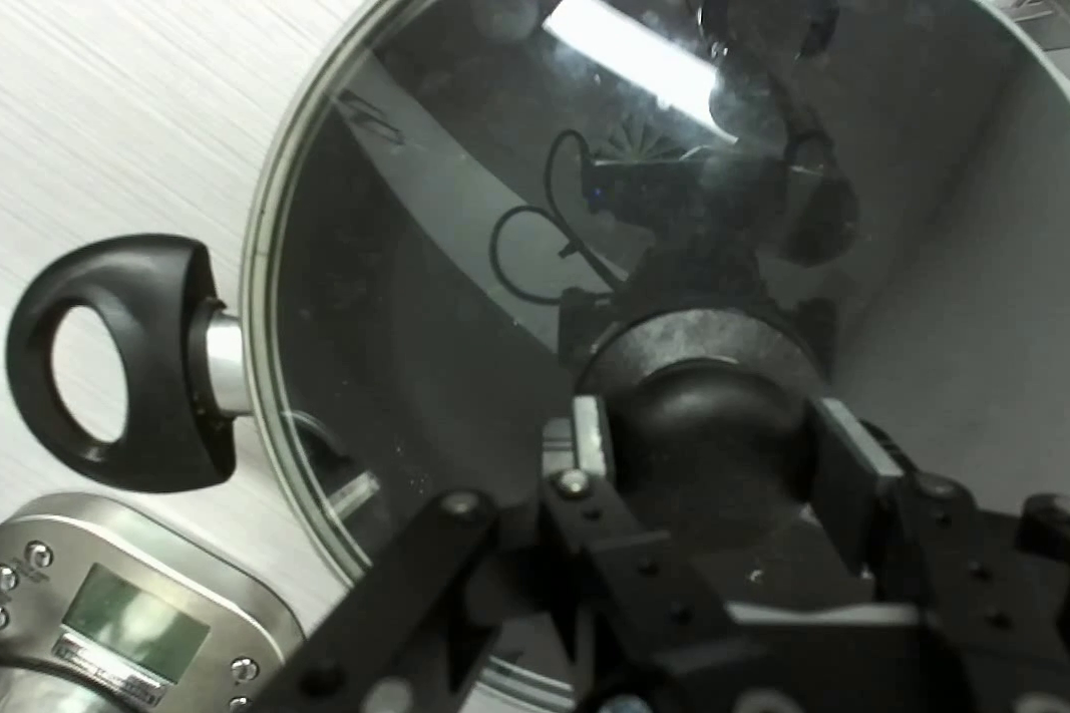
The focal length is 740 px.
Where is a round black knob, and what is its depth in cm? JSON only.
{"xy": [712, 400], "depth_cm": 15.5}
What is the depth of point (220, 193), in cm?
30.5
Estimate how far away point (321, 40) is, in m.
0.282
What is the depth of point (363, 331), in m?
0.210
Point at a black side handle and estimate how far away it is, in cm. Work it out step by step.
Location: (149, 352)
Edges: (108, 238), (141, 492)
Apparent size = sqrt((141 - 108)**2 + (492 - 238)**2) = 256 px
True size ~ 7.9 cm
Distance from the camera = focal length * true size / apparent size = 740 * 7.9 / 256 = 22.8 cm
